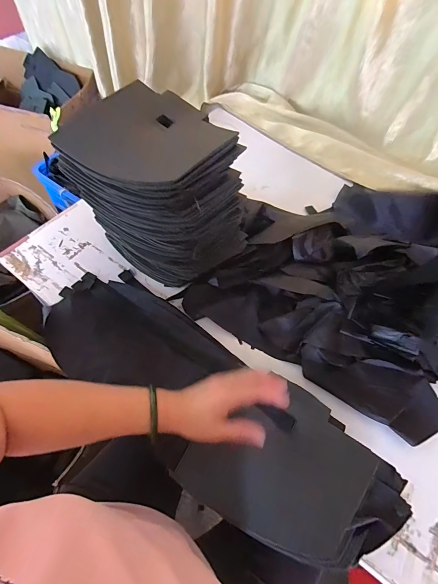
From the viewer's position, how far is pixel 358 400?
1.690 ft

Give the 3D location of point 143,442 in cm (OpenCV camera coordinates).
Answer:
(-13.2, 26.5, 54.7)

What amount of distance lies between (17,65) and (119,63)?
745 mm

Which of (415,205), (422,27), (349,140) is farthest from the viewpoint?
(349,140)

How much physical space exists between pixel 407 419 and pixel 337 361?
0.132m

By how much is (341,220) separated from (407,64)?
41.6cm

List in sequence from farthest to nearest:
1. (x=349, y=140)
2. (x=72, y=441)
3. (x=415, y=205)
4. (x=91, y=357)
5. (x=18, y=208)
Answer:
1. (x=18, y=208)
2. (x=349, y=140)
3. (x=91, y=357)
4. (x=72, y=441)
5. (x=415, y=205)

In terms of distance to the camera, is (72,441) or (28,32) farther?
(28,32)

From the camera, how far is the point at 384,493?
0.395 m

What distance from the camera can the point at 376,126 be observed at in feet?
2.740

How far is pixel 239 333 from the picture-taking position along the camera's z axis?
1.868 ft

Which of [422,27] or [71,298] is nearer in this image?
[71,298]

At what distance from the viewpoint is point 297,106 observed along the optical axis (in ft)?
3.008

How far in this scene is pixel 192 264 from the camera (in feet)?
1.830

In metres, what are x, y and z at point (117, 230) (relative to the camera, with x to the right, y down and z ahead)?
(-0.185, -0.112, 0.566)

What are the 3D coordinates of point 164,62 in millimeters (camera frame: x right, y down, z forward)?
(-178, -748, 1016)

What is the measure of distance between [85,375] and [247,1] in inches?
39.51

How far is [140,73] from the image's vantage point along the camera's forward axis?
1163 millimetres

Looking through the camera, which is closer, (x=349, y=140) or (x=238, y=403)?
(x=238, y=403)

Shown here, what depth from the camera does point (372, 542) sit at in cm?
38.9

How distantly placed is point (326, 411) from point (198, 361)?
0.698 ft

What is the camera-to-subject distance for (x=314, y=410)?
460 mm

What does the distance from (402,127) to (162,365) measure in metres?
0.839
